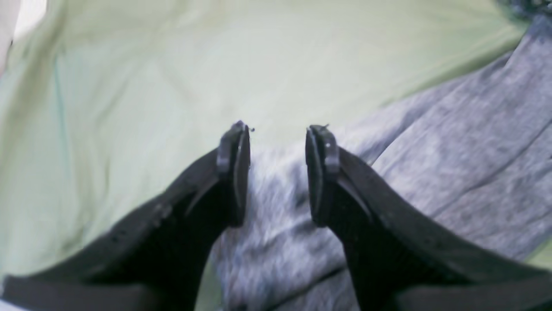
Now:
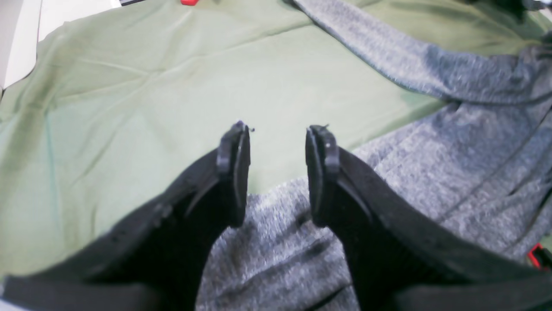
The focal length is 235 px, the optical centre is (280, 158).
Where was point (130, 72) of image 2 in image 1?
[141, 20]
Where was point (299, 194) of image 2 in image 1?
hidden
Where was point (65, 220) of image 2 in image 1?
[77, 170]
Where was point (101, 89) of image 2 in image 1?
[110, 37]
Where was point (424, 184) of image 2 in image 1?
[469, 143]
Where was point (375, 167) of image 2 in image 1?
[412, 125]
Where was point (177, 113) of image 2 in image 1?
[192, 64]
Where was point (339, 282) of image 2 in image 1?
hidden
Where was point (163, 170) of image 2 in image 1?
[178, 123]
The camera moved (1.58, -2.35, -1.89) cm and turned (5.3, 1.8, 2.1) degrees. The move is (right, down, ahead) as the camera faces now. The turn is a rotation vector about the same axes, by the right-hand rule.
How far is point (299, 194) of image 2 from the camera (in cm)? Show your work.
Same point in image 1: hidden, so can't triangulate
Estimated depth ≈ 23.1 cm
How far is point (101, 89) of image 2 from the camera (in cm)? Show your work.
Same point in image 1: (110, 37)
Lens distortion: small
Corrected for the turn = (110, 37) rotated by (-5.3, -1.8, -2.1) degrees = (102, 67)
Parallax in y = 67 - 89 = -22 px
Pixels from centre = 67 - 158 = -91 px
Depth = (focal length · move down - pixels from centre · move ahead) / parallax = (235 · (-2.35) - (-91) · (-1.89)) / (-22) = (-552.25 - 171.99) / (-22) = -724.24 / (-22) = 32.9 cm
